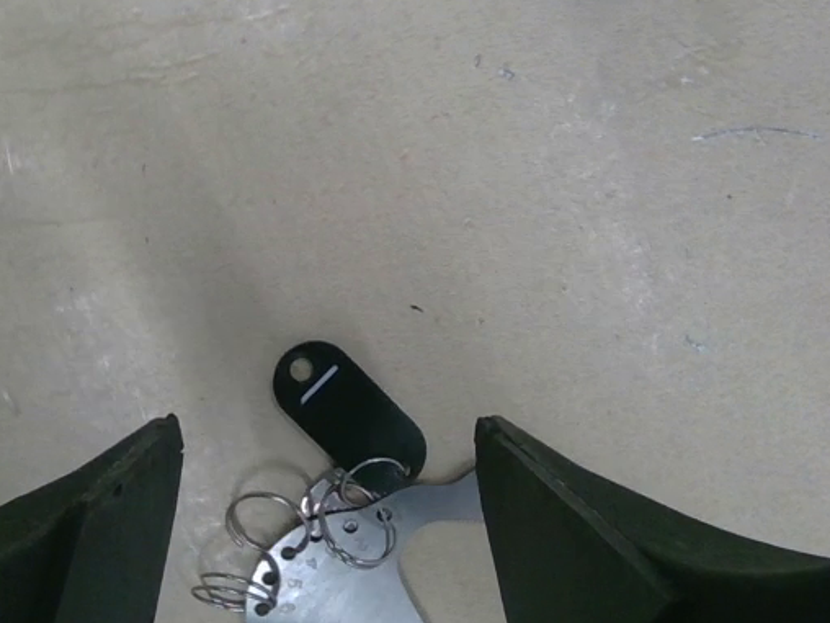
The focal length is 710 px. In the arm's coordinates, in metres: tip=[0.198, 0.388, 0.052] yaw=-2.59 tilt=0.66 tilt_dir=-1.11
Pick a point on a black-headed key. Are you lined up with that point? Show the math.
Black-headed key: pixel (348, 404)
Spot straight below the gripper: (319, 361)
Error right in the image: about 0.007 m
Error up in the image: about -0.013 m
Image right, in the arm's axes = (cos(yaw), sin(yaw)) = (cos(-2.59), sin(-2.59)) = (-0.852, -0.524)
Image up, in the arm's axes = (-sin(yaw), cos(yaw)) = (0.524, -0.852)
Move = error right * image right + error up * image up = 0.007 * (-0.852, -0.524) + (-0.013) * (0.524, -0.852) = (-0.013, 0.007) m
New position = tip + move = (0.198, 0.388) + (-0.013, 0.007) = (0.185, 0.395) m
Distance to move = sqrt((-0.013)^2 + 0.007^2) = 0.015 m
Lined up (within 0.02 m)? 0.015 < 0.02, so yes
